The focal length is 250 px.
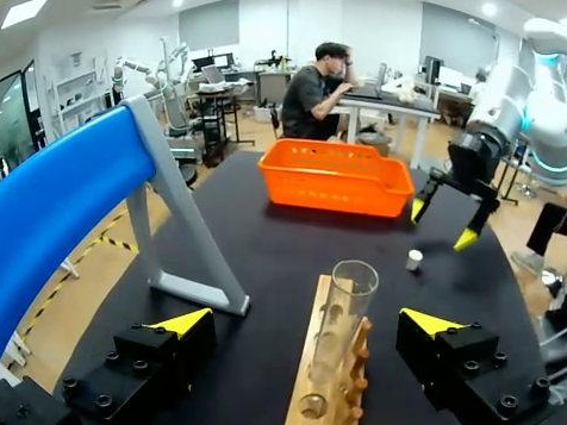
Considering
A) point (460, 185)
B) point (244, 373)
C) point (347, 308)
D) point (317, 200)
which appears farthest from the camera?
point (317, 200)

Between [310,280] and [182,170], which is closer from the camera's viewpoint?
[310,280]

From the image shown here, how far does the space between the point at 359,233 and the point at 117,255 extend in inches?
67.10

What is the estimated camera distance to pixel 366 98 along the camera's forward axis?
1.547 meters

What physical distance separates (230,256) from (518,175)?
4044 mm

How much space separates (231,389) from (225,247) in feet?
0.780

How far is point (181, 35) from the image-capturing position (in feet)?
15.116

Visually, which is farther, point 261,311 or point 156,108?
point 156,108

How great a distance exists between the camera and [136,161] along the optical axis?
0.181 meters

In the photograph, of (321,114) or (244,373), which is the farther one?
(321,114)

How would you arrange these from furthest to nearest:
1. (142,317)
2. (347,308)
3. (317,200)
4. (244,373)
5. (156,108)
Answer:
(156,108) → (317,200) → (142,317) → (244,373) → (347,308)

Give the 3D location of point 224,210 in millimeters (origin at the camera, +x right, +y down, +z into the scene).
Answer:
(-120, -5, 505)

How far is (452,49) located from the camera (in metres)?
3.444

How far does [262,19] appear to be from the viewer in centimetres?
413.9

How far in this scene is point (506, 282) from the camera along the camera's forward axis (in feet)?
0.999

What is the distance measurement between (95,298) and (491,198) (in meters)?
1.819

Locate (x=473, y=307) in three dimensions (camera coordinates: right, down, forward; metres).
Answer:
(0.283, 0.143, 0.282)

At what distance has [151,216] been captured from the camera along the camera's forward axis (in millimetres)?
1845

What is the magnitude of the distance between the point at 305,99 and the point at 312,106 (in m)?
0.071

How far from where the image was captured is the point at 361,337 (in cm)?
22.0

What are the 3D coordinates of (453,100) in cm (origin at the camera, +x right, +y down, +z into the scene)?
(337.6, -233.2, 391.8)

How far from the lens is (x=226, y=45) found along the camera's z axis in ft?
15.196

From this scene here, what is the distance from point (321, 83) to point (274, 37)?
3882 mm
